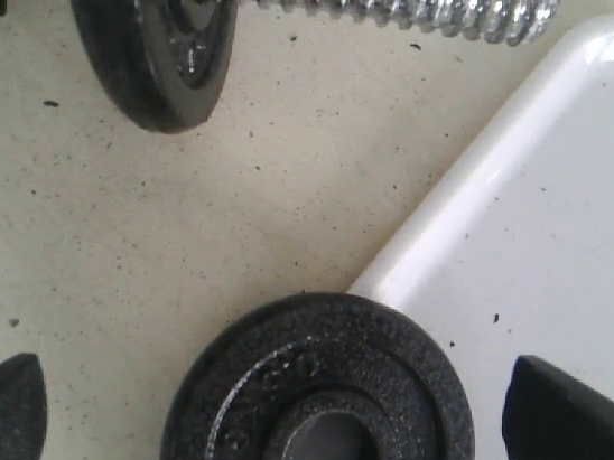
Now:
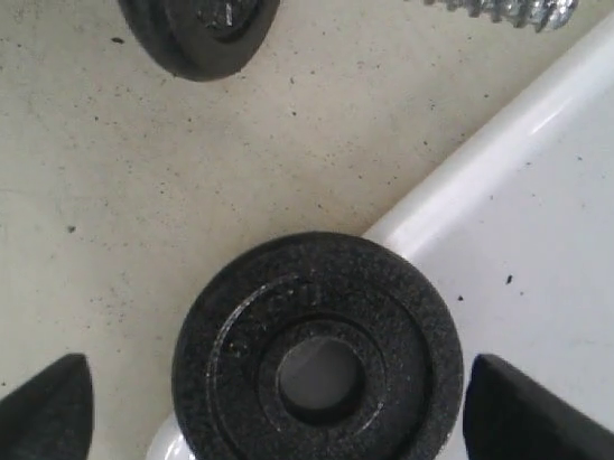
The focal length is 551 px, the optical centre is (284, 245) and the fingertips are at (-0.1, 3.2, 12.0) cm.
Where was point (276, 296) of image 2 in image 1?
[271, 372]
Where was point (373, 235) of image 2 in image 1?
[360, 289]
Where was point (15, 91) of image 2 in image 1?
out of view
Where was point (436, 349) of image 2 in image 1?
[445, 405]
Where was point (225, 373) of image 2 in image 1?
out of view
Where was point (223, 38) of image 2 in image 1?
[190, 84]
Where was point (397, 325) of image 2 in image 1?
[400, 384]
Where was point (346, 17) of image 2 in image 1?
[298, 65]
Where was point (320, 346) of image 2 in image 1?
[321, 420]
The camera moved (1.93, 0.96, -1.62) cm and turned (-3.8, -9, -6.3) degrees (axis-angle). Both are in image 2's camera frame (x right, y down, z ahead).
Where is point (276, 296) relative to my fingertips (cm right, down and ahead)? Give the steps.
Same point in image 1: (271, 372)
Lens distortion: small
Corrected for the turn = (271, 372) rotated by (3.8, 9, 6.3) degrees = (346, 337)
Disparity in x = 346 − 276 = 70 px
Pixels from centre = 346 − 284 = 62 px
Depth = (focal length × move right − pixels from centre × move ahead) ÷ disparity = (551 × 1.93 − 62 × (-1.62)) ÷ 70 = (1063.43 − (-100.44)) ÷ 70 = 1163.87 ÷ 70 = 16.6 cm
Right of the camera = (x − centre x) × depth ÷ focal length = (276 − 284) × 16.6 ÷ 551 = -0.2 cm
Down from the camera = (y − centre y) × depth ÷ focal length = (296 − 245) × 16.6 ÷ 551 = 1.5 cm
From the fingertips = (right, down, depth) − fingertips = (-0.2, 1.5, 16.6) − (-0.1, 3.2, 12.0) = (-0.1, -1.7, 4.6) cm
Between the fingers? no
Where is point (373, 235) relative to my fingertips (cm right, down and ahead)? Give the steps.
Same point in image 1: (360, 289)
Lens distortion: small
Corrected for the turn = (360, 289) rotated by (3.8, 9, 6.3) degrees = (447, 266)
Disparity in x = 447 − 373 = 74 px
Pixels from centre = 447 − 284 = 163 px
Depth = (focal length × move right − pixels from centre × move ahead) ÷ disparity = (551 × 1.93 − 163 × (-1.62)) ÷ 74 = (1063.43 − (-264.06)) ÷ 74 = 1327.49 ÷ 74 = 17.9 cm
Right of the camera = (x − centre x) × depth ÷ focal length = (373 − 284) × 17.9 ÷ 551 = 2.9 cm
Down from the camera = (y − centre y) × depth ÷ focal length = (235 − 245) × 17.9 ÷ 551 = -0.3 cm
From the fingertips = (right, down, depth) − fingertips = (2.9, -0.3, 17.9) − (-0.1, 3.2, 12.0) = (3.0, -3.5, 5.9) cm
Between the fingers? no
